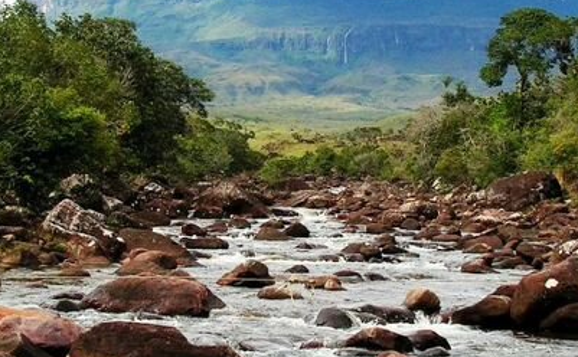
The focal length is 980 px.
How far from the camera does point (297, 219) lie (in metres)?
60.7

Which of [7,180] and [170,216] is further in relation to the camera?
[170,216]

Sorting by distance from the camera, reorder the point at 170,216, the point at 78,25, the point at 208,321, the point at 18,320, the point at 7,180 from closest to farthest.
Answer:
1. the point at 18,320
2. the point at 208,321
3. the point at 7,180
4. the point at 170,216
5. the point at 78,25

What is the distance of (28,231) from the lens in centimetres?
3652

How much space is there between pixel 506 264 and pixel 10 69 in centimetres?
2670

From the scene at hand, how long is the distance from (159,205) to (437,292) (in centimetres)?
3613

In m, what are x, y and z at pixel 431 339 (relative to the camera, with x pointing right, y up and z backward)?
(2.75, -3.09, -19.00)

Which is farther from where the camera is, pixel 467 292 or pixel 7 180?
pixel 7 180

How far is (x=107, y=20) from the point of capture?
71236 millimetres

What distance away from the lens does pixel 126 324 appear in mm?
14291

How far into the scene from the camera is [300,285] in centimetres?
2859

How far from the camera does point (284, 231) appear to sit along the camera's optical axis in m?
48.6

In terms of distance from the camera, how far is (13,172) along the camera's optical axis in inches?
1667

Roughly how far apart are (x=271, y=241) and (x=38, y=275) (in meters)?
18.3

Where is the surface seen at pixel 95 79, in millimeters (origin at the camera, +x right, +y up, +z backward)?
(-11361, 5812, -57732)

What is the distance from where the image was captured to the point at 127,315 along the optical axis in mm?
21307

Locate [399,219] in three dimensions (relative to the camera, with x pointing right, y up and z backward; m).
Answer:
(6.58, -2.43, -58.24)

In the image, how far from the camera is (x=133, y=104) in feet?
215

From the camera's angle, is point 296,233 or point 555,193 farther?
point 555,193

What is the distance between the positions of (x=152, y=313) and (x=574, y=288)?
9394 millimetres

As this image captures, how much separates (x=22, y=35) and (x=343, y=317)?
1527 inches

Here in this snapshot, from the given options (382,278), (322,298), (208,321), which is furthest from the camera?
(382,278)

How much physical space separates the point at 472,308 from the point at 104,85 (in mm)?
40249
